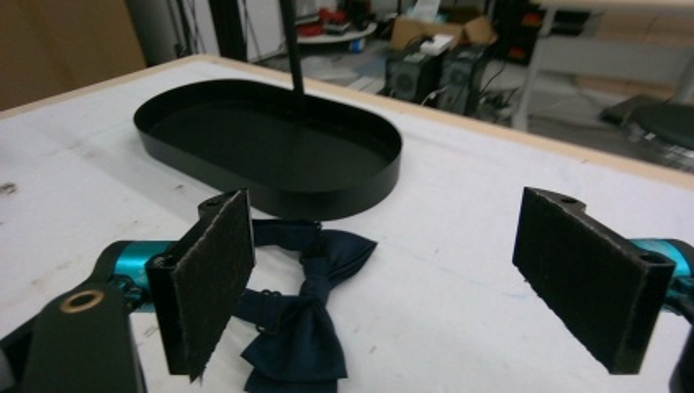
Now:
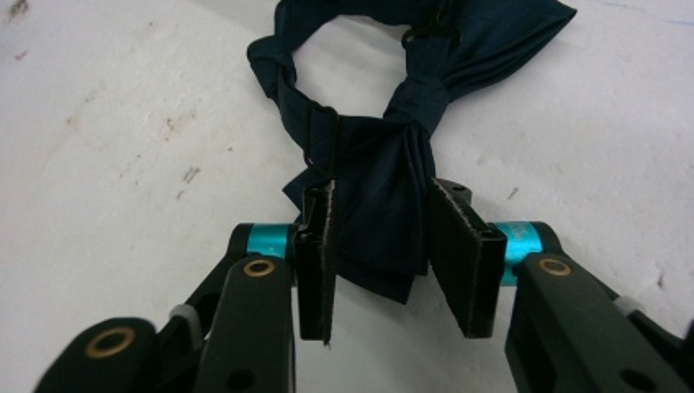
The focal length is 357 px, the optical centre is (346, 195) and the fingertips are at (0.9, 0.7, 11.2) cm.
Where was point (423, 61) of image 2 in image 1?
[315, 268]
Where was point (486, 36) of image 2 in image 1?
[341, 256]
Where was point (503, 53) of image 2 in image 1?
[349, 262]
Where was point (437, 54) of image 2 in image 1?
[322, 265]
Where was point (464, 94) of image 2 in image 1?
[336, 284]
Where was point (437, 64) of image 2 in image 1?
[322, 269]
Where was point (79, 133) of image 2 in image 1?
[43, 293]
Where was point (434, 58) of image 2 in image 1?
[320, 266]
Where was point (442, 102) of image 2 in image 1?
[328, 288]
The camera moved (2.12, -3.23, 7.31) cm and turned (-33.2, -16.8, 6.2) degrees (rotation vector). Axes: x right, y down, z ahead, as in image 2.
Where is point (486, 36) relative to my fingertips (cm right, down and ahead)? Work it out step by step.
Same point in image 1: (341, 256)
Lens distortion: too large to triangulate
Depth ≈ 10.5 cm
Right of the camera = (x − centre x) × depth / focal length = (486 − 346) × 10.5 / 357 = 4.1 cm
Down from the camera = (y − centre y) × depth / focal length = (36 − 195) × 10.5 / 357 = -4.7 cm
From the fingertips = (right, down, depth) − fingertips = (4.1, -4.7, 10.5) − (0.9, 0.7, 11.2) = (3.2, -5.4, -0.7) cm
Would closing now pinch that exact spot? no
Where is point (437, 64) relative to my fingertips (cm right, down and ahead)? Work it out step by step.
Same point in image 1: (322, 269)
Lens distortion: small, but the point shifts too little to triangulate reliably
Depth ≈ 10.3 cm
Right of the camera = (x − centre x) × depth / focal length = (437 − 346) × 10.3 / 357 = 2.6 cm
Down from the camera = (y − centre y) × depth / focal length = (64 − 195) × 10.3 / 357 = -3.8 cm
From the fingertips = (right, down, depth) − fingertips = (2.6, -3.8, 10.3) − (0.9, 0.7, 11.2) = (1.7, -4.5, -0.9) cm
Would closing now pinch that exact spot? no
